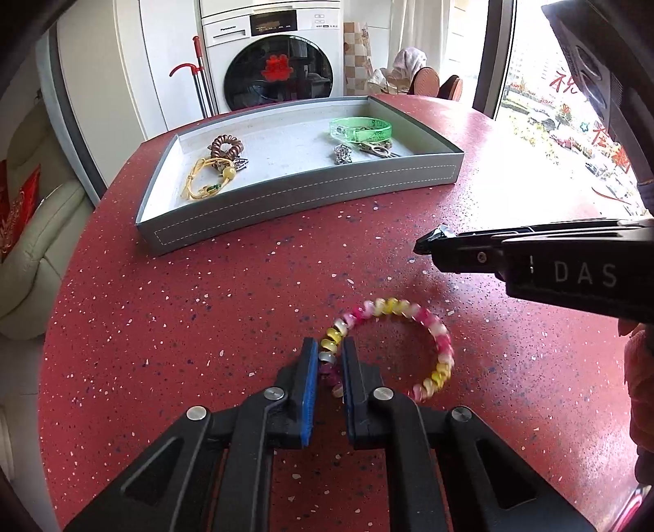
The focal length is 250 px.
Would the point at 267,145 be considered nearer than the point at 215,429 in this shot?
No

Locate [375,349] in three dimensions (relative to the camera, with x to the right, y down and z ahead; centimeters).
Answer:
(2.4, 3.7, 12.9)

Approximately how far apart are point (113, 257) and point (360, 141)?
28.3cm

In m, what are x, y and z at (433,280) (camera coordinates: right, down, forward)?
(0.067, 0.000, 0.154)

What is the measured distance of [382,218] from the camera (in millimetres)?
188

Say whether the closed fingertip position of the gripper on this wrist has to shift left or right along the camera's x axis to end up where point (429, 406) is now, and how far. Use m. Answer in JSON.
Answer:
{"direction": "right", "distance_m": 0.051}

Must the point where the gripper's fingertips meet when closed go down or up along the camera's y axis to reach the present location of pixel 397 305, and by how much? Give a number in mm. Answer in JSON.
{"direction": "up", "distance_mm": 20}

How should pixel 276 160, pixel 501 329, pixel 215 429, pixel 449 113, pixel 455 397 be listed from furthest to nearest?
pixel 449 113 > pixel 276 160 > pixel 501 329 > pixel 455 397 > pixel 215 429

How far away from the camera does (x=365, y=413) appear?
73 mm

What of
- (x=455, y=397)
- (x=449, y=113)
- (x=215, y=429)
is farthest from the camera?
(x=449, y=113)

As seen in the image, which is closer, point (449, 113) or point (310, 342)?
point (310, 342)

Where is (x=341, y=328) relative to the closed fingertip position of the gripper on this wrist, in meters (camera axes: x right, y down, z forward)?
(0.006, -0.009, 0.001)

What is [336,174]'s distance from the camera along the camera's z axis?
173 mm

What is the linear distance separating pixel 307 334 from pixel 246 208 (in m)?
0.100

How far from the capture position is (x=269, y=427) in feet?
0.215

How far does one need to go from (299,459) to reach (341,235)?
14.3 cm

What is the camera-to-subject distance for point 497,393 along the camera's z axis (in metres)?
0.109

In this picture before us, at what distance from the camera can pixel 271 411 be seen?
0.233 ft

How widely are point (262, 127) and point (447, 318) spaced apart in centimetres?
32.7

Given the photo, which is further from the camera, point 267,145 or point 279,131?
point 279,131

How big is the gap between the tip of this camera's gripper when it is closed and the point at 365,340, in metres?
0.019

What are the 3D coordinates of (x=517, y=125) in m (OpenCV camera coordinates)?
(3.441, -2.840, 2.988)

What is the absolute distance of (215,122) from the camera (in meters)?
0.269

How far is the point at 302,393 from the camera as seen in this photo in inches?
3.08

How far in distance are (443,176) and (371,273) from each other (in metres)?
0.133

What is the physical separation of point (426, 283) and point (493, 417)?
0.307 ft

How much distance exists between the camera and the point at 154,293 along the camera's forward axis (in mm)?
152
